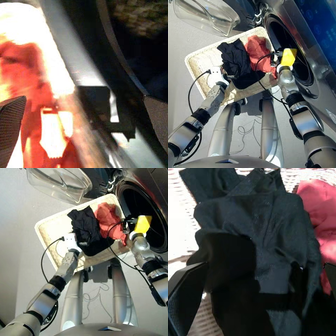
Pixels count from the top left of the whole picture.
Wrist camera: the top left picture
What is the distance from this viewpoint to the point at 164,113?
0.087 meters

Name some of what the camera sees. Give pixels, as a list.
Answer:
- red cloth [28,80]

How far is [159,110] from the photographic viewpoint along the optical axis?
0.091 meters

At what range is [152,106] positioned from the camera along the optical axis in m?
0.097

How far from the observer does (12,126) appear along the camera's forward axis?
8.6 cm

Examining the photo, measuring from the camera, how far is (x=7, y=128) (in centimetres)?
7.9

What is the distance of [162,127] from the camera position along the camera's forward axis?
89mm
